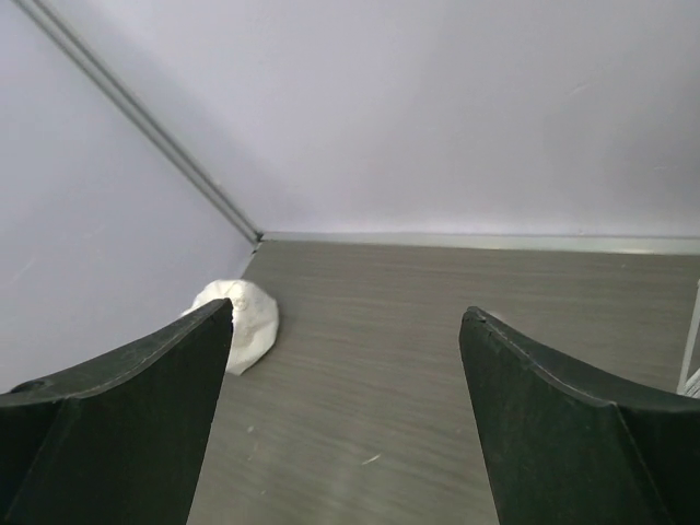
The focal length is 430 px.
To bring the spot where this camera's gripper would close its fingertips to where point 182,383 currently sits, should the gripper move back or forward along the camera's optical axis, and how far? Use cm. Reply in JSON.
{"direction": "back", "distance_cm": 4.2}

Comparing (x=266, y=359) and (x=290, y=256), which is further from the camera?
(x=290, y=256)

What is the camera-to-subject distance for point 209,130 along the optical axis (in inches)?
28.94

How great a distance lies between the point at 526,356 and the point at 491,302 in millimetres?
500

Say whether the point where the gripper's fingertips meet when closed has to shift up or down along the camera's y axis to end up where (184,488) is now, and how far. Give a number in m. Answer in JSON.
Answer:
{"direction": "down", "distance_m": 0.040}

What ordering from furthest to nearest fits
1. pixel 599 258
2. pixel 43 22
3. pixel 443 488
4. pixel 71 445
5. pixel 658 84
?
pixel 43 22 > pixel 599 258 > pixel 443 488 > pixel 658 84 > pixel 71 445

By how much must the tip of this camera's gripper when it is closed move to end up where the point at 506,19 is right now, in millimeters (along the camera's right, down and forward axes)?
(149, -247, 251)

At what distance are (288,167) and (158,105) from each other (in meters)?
0.252

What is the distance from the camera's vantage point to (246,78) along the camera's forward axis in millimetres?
600

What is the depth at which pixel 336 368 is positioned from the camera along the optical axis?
0.627 meters

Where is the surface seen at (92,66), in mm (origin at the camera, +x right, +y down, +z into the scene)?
(-417, -316, 682)

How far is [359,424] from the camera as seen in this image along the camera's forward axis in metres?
0.554

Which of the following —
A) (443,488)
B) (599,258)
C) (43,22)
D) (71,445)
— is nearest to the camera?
(71,445)

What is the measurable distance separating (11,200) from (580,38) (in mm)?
754

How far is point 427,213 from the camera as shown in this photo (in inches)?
26.87

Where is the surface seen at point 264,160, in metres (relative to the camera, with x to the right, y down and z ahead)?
(-0.152, -0.177, 0.744)

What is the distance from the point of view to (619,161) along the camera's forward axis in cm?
47.2

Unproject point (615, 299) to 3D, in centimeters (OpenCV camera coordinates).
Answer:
(30.9, 4.3, 49.8)

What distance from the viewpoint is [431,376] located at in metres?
0.547

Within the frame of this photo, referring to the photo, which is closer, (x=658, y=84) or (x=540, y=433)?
(x=540, y=433)

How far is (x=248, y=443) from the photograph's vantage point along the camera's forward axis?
0.618 meters

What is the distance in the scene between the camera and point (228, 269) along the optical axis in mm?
933

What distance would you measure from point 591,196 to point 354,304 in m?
0.364

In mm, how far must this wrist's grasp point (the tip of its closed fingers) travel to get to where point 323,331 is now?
542

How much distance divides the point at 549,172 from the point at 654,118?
4.80 inches

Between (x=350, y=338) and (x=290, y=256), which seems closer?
(x=350, y=338)

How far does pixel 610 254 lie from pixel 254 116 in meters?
0.536
